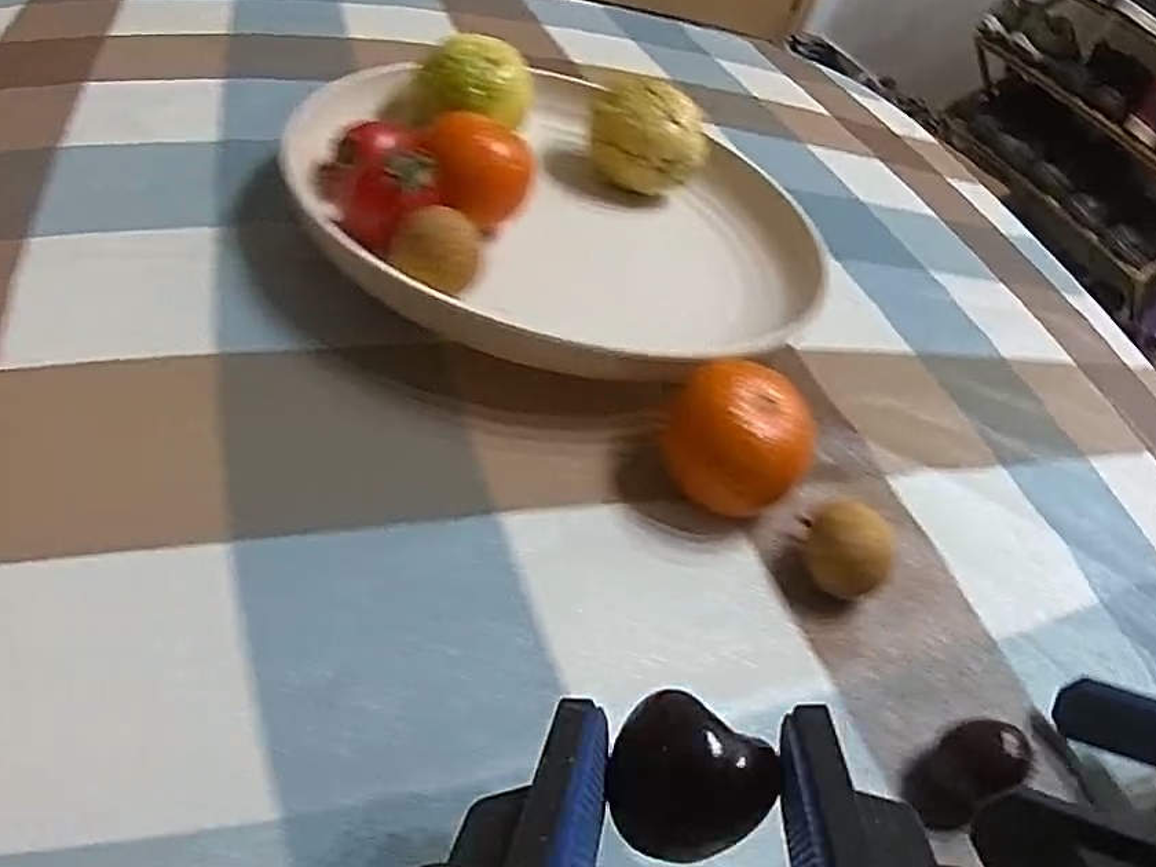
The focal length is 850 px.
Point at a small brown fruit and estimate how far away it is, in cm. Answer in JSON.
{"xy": [848, 542], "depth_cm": 21.2}
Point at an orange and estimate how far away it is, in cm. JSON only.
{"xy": [741, 424], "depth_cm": 20.9}
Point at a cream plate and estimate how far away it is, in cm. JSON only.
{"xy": [595, 281], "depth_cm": 27.7}
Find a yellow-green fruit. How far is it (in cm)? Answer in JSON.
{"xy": [648, 132], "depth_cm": 29.9}
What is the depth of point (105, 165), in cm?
23.0
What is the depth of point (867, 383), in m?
0.30
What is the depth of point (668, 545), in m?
0.21
